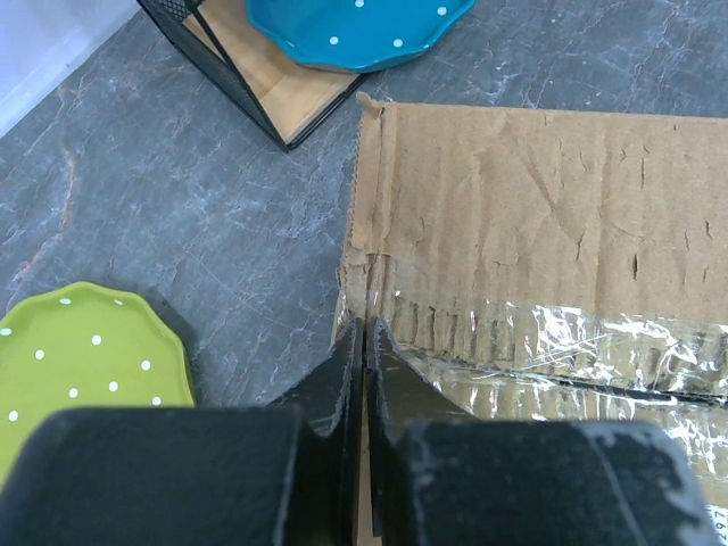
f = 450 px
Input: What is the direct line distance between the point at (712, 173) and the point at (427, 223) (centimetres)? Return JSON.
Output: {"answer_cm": 10.0}
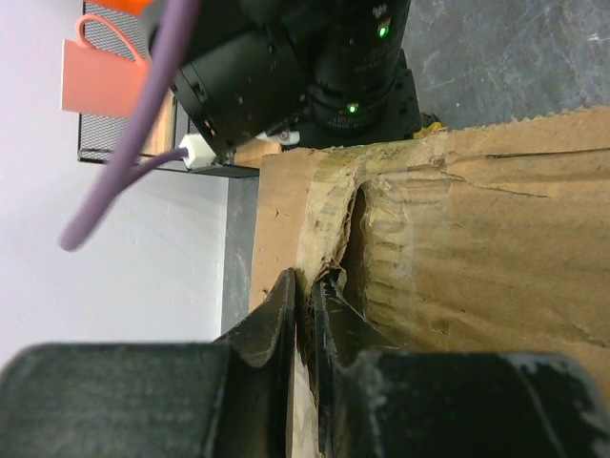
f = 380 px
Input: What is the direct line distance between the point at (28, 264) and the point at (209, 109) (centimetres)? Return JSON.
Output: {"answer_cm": 57.2}
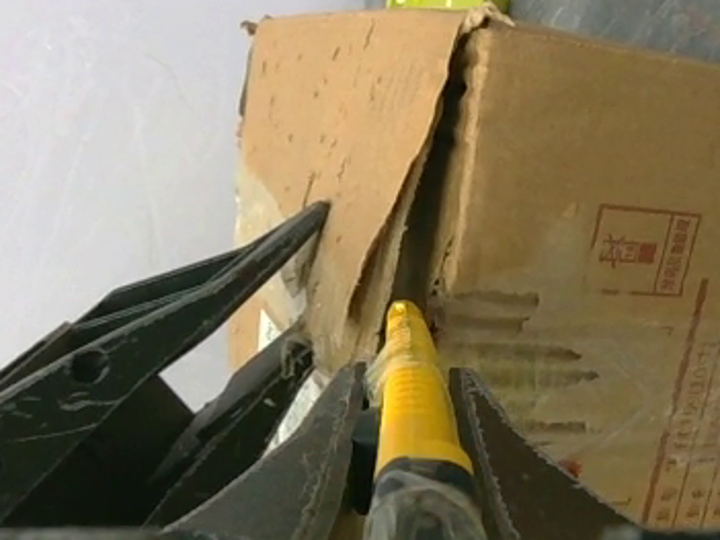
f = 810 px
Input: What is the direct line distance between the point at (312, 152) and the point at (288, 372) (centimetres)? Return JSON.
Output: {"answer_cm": 8.1}
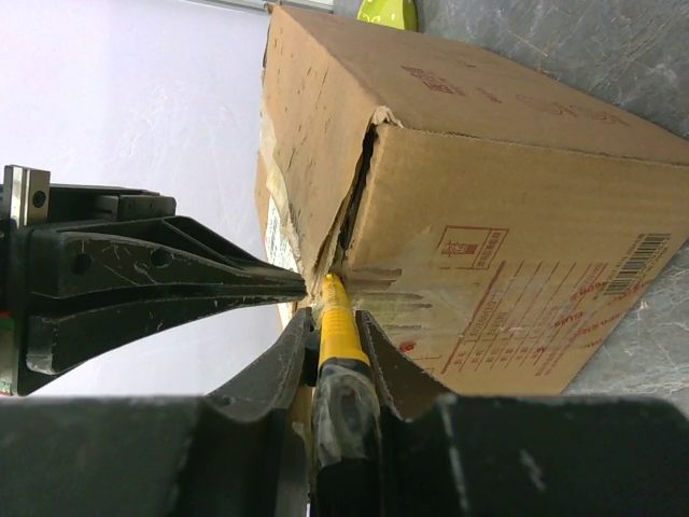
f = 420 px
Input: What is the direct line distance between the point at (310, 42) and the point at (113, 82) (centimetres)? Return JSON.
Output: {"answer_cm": 67.6}
